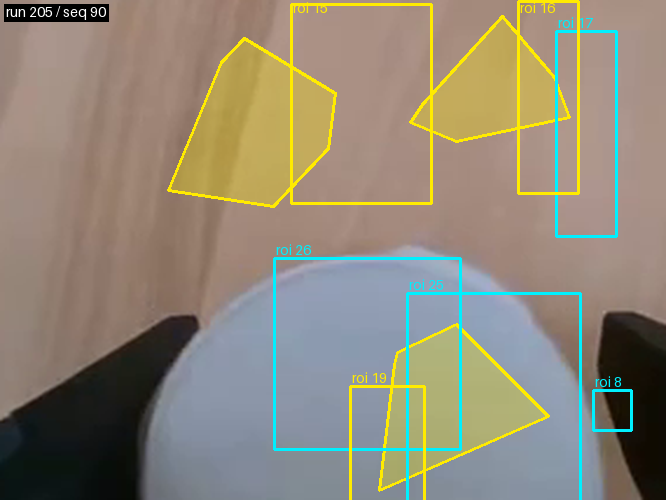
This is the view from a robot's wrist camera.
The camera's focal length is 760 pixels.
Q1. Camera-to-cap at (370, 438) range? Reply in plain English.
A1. The camera is separated from the cap at (370, 438) by 2.9 inches.

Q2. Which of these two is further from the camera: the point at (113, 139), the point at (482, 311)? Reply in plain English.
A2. Between the point at (113, 139) and the point at (482, 311), the one lying at greater depth is the point at (113, 139).

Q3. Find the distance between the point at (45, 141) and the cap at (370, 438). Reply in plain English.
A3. The 3D distance between the point at (45, 141) and the cap at (370, 438) comes to 4.0 inches.

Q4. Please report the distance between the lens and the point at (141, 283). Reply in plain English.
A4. The range from the camera to the point at (141, 283) is 5.6 inches.

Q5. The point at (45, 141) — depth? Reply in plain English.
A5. The distance from the camera to the point at (45, 141) is 5.8 inches.

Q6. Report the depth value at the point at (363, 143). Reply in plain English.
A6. Seen from the camera, the point at (363, 143) lies at a depth of 5.7 inches.

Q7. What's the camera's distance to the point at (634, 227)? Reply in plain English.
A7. Measured from the camera, the point at (634, 227) is 5.5 inches away.

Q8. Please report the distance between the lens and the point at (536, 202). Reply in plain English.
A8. The depth of the point at (536, 202) is 5.6 inches.

